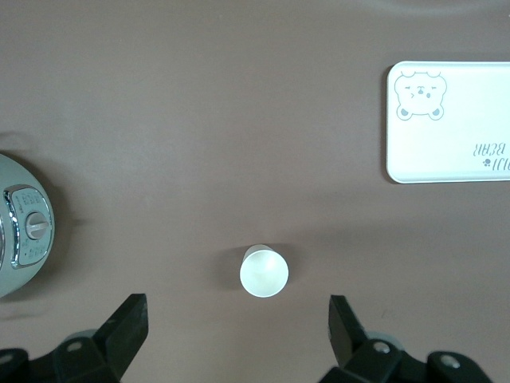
Input: How far away along the pointing direction is the cup at pixel <264, 269> from the gripper fingertips?
Output: 12.3 inches
Input: what's the side-to-side gap from the fingers to the cup at pixel <264, 269>
Output: 0.8 inches to the right
